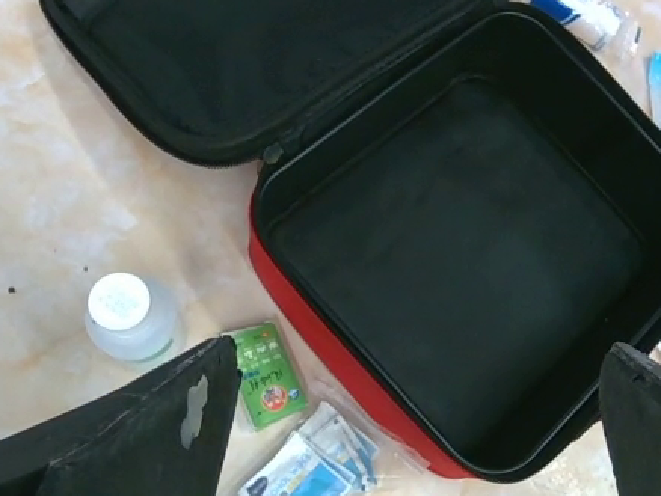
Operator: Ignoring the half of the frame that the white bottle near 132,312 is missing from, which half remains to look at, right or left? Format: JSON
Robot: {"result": "left"}
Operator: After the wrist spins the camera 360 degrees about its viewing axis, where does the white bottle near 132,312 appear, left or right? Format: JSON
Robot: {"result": "left"}
